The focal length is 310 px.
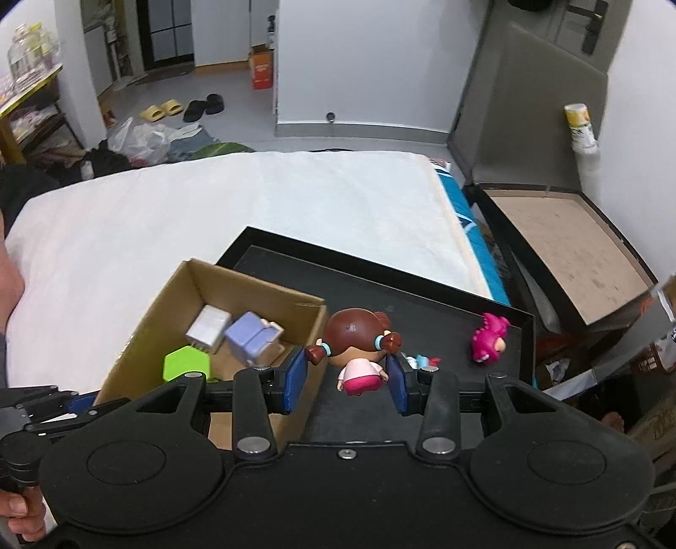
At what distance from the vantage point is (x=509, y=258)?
522 mm

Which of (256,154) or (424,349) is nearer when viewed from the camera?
(424,349)

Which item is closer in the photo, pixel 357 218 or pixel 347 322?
pixel 347 322

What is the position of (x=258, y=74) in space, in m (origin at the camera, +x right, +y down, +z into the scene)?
(-0.584, -1.354, 1.708)

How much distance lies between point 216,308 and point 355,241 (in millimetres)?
217

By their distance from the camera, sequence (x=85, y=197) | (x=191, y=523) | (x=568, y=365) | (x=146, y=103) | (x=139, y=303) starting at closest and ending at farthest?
(x=191, y=523), (x=139, y=303), (x=85, y=197), (x=568, y=365), (x=146, y=103)

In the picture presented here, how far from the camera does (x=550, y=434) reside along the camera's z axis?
0.05 meters

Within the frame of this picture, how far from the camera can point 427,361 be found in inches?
12.83

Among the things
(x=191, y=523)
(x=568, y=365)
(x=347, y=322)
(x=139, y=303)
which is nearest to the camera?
(x=191, y=523)

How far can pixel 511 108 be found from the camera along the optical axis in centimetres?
56.9

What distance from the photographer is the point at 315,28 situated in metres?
1.03

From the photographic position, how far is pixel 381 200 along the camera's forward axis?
0.51 meters

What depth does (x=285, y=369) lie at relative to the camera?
10.6 cm

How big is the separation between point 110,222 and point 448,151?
158.6cm

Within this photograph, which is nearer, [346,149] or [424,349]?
[424,349]

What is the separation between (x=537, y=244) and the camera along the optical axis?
20.56 inches

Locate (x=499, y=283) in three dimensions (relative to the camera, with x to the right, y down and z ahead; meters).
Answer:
(0.229, 0.007, 0.437)

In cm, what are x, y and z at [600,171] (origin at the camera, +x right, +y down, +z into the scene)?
(67.0, -28.4, 59.6)

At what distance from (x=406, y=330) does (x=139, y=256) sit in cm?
40.0

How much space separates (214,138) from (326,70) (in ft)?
2.15

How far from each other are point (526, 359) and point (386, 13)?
1397mm

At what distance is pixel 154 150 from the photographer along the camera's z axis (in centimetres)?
106.0

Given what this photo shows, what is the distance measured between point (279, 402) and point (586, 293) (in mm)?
586
